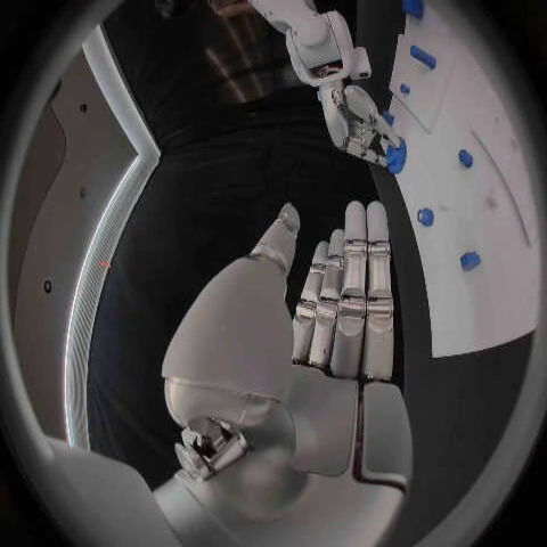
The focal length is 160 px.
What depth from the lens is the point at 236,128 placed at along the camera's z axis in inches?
43.52

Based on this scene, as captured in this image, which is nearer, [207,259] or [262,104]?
[207,259]

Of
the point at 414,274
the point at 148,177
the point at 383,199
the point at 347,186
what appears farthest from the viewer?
the point at 148,177

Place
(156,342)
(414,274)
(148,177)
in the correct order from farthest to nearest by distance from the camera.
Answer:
(148,177)
(156,342)
(414,274)

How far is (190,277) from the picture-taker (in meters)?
0.69

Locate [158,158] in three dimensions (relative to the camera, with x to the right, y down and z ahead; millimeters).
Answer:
(-1196, -939, 1124)

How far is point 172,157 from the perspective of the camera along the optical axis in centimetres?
112.7

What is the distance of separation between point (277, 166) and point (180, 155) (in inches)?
38.91

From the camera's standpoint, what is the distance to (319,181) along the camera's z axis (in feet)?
2.66

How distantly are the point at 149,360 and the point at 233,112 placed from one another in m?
1.54

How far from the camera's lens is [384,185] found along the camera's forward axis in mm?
296

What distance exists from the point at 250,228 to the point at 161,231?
61.9 centimetres

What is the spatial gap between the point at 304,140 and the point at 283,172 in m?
0.35

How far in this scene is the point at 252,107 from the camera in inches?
39.51

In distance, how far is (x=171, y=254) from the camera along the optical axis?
750 millimetres

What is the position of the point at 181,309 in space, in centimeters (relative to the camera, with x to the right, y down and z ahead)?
(-44.8, 13.1, 64.0)

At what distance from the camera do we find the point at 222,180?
89.7cm

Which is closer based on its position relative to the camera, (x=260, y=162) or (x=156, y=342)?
(x=156, y=342)

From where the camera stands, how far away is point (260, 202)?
31.43 inches

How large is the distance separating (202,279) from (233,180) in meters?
0.54

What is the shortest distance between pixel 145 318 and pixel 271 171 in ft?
3.25

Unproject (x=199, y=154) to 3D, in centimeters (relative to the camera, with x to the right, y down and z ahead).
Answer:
(-64.9, -81.1, 105.7)
